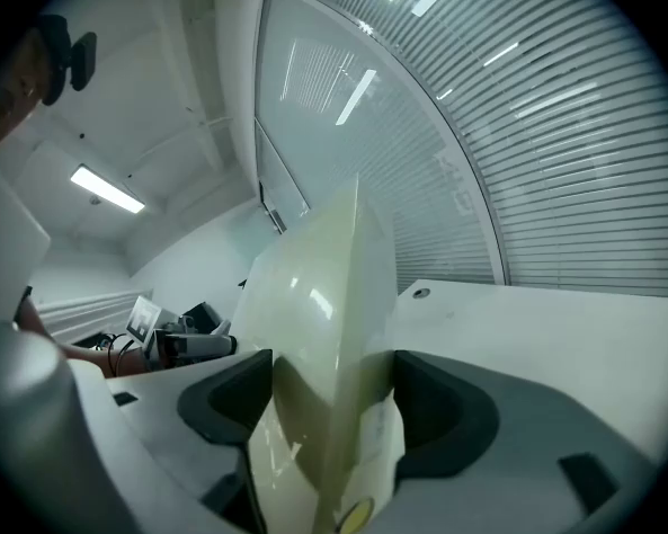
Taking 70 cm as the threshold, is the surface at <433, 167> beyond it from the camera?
Nope.

